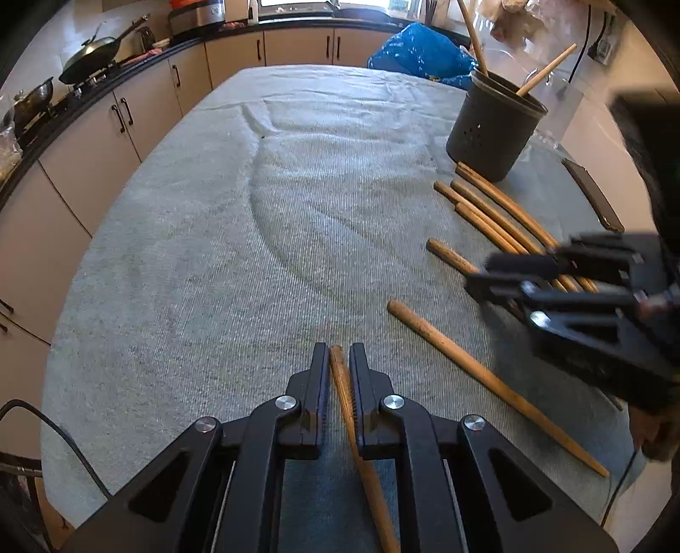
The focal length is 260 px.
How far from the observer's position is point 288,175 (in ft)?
0.63

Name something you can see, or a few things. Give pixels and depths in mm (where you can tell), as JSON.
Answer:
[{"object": "blue bag", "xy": [420, 51]}, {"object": "dark round utensil holder", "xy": [492, 132], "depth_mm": 175}]

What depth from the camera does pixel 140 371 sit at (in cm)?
11.1

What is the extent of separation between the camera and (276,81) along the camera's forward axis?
0.32 m

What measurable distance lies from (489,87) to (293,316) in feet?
0.77

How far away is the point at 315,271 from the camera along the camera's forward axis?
15.1 centimetres

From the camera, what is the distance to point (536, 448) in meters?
0.10

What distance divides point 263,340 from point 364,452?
0.08 meters

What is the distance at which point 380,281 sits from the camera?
15.1cm

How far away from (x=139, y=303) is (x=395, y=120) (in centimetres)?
31.0

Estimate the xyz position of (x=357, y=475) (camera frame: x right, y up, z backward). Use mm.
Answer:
(9, -89, -98)

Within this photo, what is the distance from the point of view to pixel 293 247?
0.520ft

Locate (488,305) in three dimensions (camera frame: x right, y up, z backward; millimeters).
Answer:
(96, -14, -149)

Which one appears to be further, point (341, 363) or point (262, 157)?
point (262, 157)

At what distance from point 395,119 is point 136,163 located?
3.363 ft

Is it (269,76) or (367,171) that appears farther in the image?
(269,76)

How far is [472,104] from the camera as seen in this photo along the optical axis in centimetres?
17.4

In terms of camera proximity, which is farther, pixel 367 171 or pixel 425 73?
pixel 425 73
